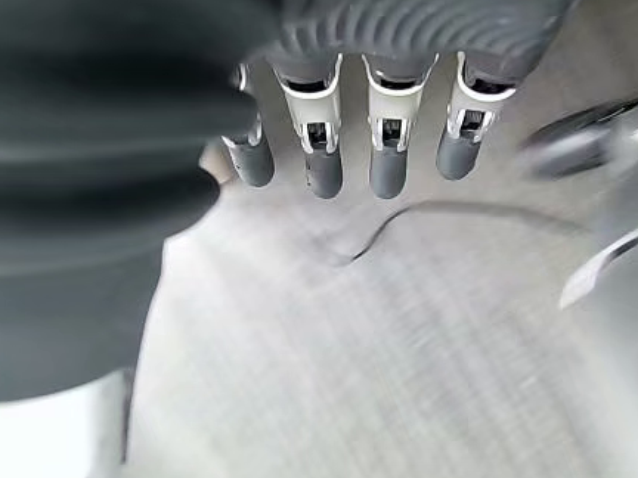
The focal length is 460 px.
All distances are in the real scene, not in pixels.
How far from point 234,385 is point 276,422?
0.125 m

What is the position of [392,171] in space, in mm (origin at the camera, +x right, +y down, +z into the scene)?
(31, -28, 192)

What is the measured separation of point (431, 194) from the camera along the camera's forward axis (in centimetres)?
66.9

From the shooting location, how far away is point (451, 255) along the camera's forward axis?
0.681 meters

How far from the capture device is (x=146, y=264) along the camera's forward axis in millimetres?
66

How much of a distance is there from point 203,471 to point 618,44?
4.082 ft

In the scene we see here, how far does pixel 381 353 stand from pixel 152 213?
2.540ft

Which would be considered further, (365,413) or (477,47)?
(365,413)

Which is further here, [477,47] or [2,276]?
[477,47]

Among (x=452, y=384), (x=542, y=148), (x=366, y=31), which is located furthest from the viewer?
(x=452, y=384)

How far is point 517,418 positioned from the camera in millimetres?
696

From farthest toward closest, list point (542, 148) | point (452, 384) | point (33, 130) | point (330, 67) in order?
point (452, 384)
point (542, 148)
point (330, 67)
point (33, 130)

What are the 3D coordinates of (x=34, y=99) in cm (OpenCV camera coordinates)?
(-2.6, -1.3, 4.6)

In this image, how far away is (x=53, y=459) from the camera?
5.8 cm

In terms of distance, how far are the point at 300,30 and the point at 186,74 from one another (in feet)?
0.097

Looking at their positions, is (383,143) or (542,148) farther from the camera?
(542,148)

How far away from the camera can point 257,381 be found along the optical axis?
989 millimetres

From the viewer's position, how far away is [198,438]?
117.3cm

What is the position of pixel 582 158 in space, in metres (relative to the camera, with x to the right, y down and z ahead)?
(0.325, -0.099, 0.558)

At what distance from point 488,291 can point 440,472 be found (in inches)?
14.33

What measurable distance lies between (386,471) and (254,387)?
0.321 m

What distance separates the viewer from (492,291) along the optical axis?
66.3cm

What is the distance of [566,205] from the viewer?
581 millimetres
